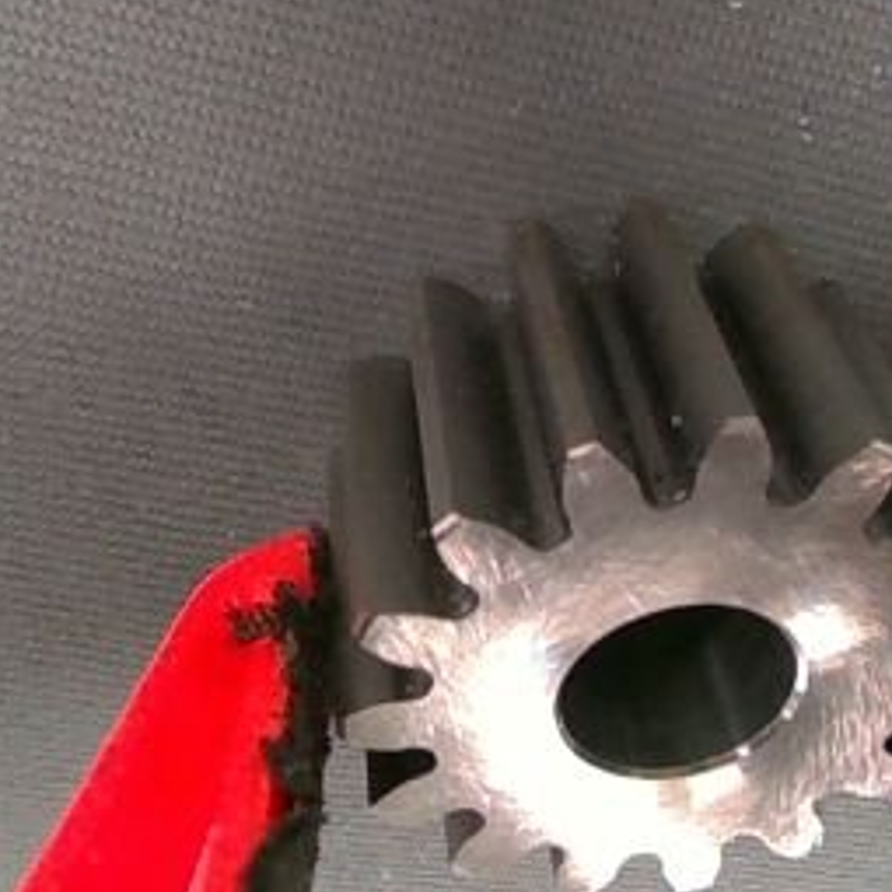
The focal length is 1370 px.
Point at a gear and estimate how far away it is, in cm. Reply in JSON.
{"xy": [655, 536], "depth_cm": 7.6}
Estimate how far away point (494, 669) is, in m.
0.079
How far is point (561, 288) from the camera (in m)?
0.086
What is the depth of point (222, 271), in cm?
9.1
